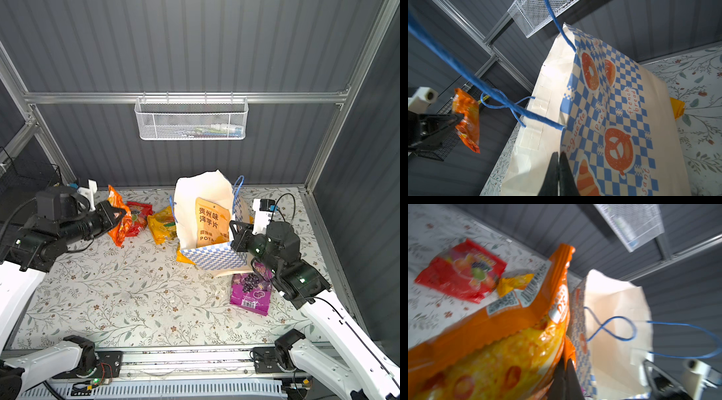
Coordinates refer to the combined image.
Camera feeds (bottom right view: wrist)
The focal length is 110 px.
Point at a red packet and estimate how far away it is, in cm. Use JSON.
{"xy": [459, 271], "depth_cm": 29.2}
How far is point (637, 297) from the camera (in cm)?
33.8
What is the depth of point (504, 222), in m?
0.463
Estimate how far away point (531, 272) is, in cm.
52.3
